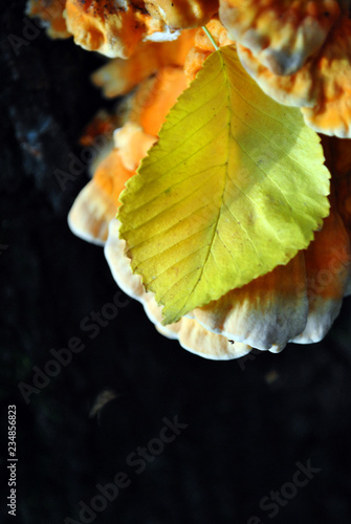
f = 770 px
The distance from the camera to the shelf fungus cap at (154, 311) exceeds that to the green leaf portion at (223, 191) by 34 mm.
Looking at the spot at (337, 126) and the spot at (131, 131), what sits nearer the lens is the spot at (337, 126).
The camera sees the spot at (195, 429) at a depth of 281 mm.
Seen from the camera, the spot at (127, 112) lies at a depth of 224 mm.
The estimated distance from the shelf fungus cap at (154, 311) to the green leaf portion at (223, 191) is 48 mm.
